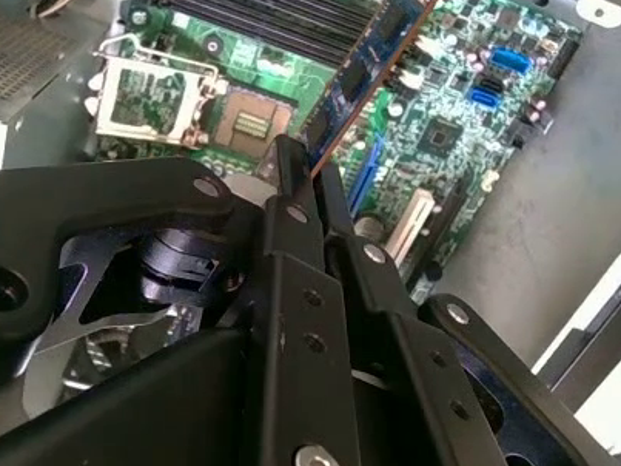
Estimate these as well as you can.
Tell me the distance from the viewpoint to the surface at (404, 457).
8.1 centimeters
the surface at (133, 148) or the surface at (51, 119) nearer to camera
the surface at (51, 119)
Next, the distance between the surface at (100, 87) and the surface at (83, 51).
2.7 centimeters
